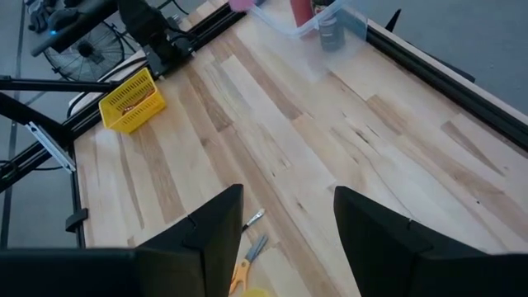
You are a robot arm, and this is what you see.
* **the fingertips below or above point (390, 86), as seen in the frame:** below
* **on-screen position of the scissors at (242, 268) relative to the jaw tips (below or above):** below
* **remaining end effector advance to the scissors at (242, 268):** 235 mm
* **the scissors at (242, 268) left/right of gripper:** left
